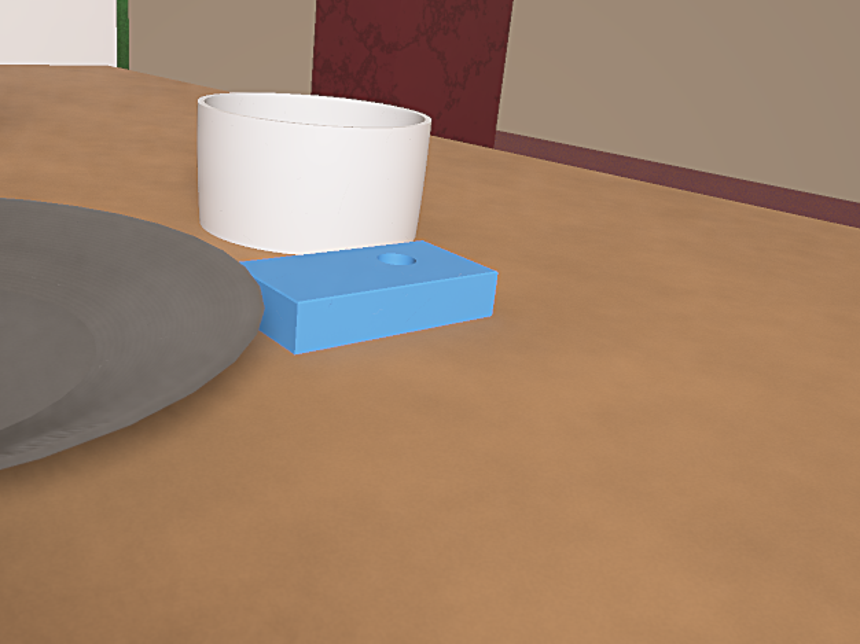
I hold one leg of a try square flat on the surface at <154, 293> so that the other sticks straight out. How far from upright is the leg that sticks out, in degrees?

25 deg

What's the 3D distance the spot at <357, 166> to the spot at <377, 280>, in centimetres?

9 centimeters

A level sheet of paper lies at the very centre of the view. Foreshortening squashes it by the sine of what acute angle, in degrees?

20 deg

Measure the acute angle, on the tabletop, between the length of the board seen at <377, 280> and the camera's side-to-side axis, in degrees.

40 deg

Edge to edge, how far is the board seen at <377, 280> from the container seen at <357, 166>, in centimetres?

4 centimeters

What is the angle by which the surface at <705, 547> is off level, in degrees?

0 deg

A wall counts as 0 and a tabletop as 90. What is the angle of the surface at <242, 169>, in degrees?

1 deg

